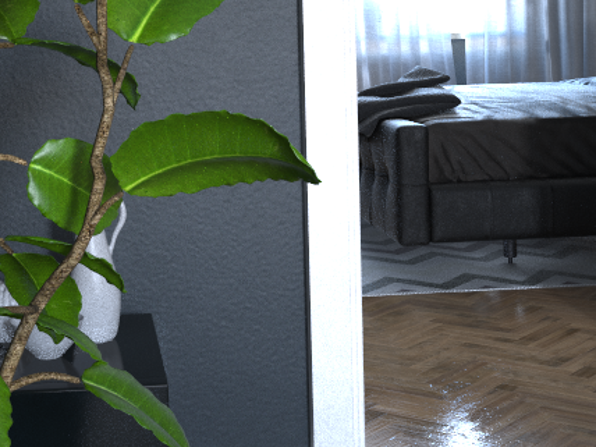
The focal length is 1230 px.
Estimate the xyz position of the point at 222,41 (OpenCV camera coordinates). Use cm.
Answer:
(-14, -34, 228)

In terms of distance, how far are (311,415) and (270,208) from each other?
15.9 inches

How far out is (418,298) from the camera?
13.6ft

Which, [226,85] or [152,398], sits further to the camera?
[226,85]

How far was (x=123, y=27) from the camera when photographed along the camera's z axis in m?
1.23

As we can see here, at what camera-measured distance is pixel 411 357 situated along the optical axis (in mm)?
3425

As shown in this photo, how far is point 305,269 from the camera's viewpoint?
7.78 ft

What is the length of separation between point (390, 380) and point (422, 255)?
1695 mm

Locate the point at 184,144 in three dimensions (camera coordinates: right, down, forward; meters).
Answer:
(-0.10, -0.07, 1.12)

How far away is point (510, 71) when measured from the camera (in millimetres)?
7079

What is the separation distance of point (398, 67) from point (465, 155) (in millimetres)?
2692

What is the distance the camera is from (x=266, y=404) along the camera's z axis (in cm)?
240

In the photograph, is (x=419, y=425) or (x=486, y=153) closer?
(x=419, y=425)

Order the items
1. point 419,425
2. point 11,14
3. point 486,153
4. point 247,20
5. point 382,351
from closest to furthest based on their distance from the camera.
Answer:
point 11,14
point 247,20
point 419,425
point 382,351
point 486,153

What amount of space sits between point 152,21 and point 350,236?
45.7 inches

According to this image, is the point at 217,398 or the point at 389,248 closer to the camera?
the point at 217,398

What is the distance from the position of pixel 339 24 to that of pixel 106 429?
2.91 ft

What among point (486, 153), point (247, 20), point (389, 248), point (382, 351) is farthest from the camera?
point (389, 248)

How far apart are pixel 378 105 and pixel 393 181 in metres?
0.37

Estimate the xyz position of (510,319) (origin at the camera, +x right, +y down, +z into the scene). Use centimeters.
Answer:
(63, 28, 384)

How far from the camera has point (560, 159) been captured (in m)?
4.36

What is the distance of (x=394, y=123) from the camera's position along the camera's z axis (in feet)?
14.0

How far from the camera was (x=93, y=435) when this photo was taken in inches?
71.1
